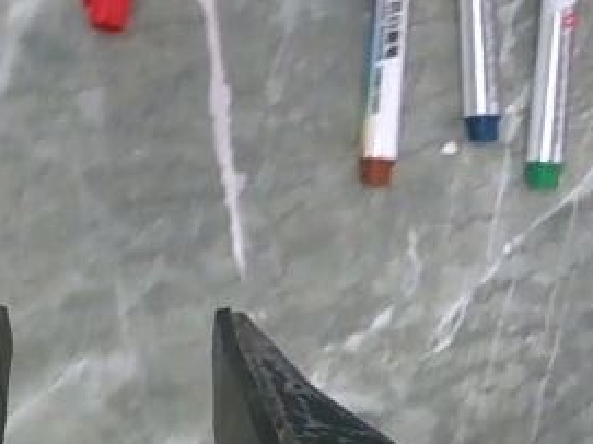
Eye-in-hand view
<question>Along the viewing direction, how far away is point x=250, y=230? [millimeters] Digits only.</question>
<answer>277</answer>
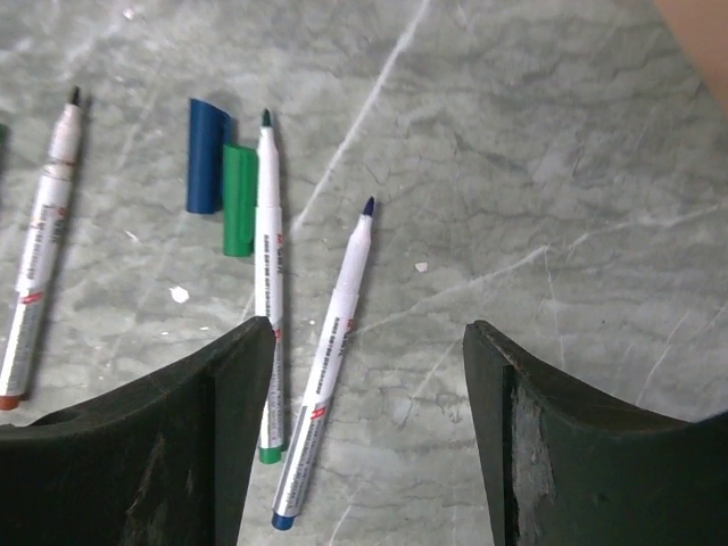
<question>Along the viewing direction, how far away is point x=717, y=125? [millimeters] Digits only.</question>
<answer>165</answer>
